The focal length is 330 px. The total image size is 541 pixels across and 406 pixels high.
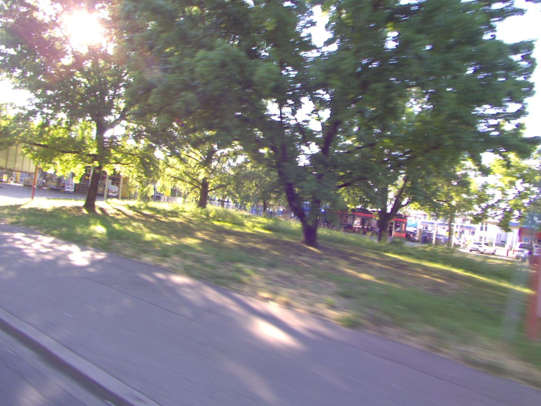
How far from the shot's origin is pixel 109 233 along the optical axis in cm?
916

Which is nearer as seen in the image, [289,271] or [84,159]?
[289,271]

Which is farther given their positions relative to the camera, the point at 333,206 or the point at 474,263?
the point at 474,263

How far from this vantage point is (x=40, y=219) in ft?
33.4

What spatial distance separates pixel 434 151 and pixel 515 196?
1697 centimetres

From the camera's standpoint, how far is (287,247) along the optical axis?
11.4m

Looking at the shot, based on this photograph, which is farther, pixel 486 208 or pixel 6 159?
pixel 486 208

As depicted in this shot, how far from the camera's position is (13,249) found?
6617 mm

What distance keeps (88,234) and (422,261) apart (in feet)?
37.5

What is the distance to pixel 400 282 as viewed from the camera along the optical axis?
7.74m

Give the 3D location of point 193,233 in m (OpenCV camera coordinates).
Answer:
(-2.89, 1.11, 12.39)

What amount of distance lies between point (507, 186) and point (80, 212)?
26300mm

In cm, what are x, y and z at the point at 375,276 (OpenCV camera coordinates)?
(254, 172, 806)

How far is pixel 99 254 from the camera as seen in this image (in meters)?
6.99

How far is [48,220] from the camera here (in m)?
10.7

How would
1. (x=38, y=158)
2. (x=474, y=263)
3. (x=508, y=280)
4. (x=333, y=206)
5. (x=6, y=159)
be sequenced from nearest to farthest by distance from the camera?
(x=333, y=206), (x=508, y=280), (x=474, y=263), (x=6, y=159), (x=38, y=158)

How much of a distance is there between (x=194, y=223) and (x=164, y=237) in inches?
224

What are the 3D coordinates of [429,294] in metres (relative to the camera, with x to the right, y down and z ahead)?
(3.26, 1.81, 6.84)

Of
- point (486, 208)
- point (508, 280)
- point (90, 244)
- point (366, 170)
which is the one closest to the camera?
point (90, 244)

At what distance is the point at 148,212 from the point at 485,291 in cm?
1761

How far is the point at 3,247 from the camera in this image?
6652mm

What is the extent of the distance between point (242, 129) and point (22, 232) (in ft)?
20.9

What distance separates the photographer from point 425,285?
7.81m
